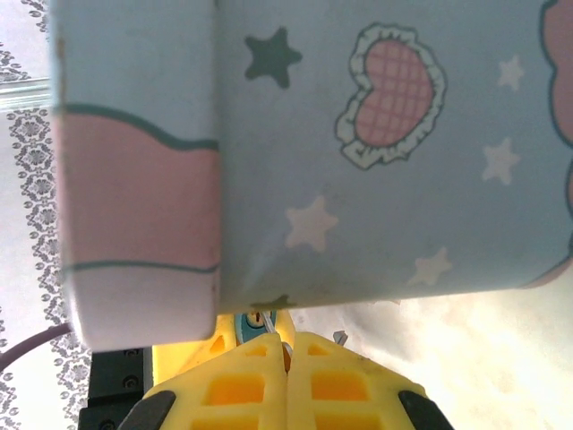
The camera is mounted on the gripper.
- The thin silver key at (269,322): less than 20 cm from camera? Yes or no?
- Yes
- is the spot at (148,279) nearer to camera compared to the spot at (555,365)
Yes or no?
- Yes
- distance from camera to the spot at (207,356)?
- Around 10.9 cm
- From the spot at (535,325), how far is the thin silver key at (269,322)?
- Around 7.7 cm
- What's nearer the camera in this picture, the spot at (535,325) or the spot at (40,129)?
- The spot at (535,325)
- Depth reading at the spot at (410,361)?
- Around 16.5 cm
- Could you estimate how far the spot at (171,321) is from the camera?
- Around 5.4 cm
